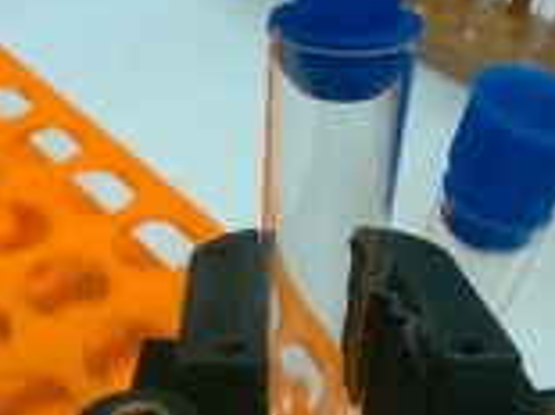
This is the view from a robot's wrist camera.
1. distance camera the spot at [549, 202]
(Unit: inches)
~3.8 inches
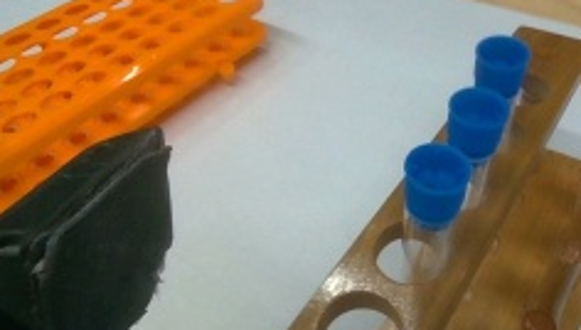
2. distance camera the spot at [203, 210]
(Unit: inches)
~11.9 inches
